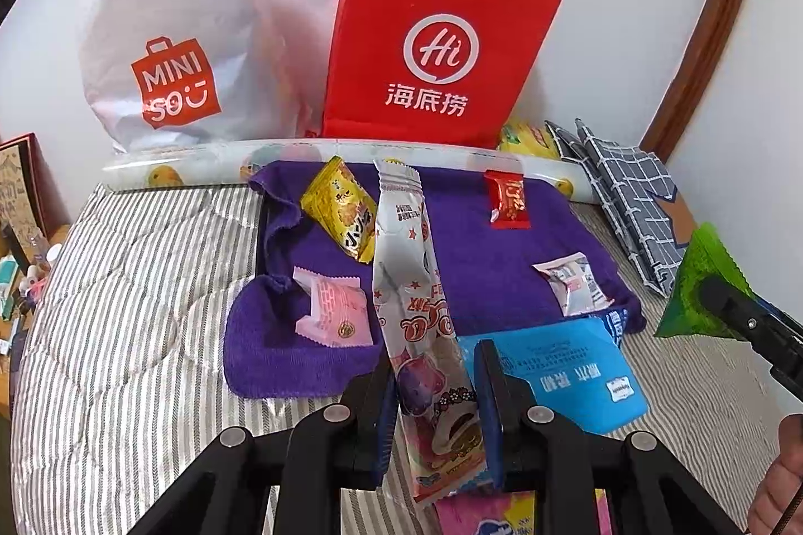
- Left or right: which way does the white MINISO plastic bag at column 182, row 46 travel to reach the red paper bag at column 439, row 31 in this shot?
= right
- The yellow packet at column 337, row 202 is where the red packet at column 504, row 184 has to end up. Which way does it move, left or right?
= left
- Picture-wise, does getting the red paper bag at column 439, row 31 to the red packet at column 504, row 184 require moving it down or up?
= down
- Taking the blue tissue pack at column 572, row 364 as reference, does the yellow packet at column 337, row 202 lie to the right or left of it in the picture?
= left
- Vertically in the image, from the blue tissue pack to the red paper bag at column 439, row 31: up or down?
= up
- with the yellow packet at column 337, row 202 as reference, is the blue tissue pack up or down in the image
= down
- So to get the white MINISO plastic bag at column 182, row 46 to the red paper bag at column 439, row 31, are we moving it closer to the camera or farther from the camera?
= farther
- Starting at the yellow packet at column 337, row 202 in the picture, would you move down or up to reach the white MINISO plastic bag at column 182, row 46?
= up
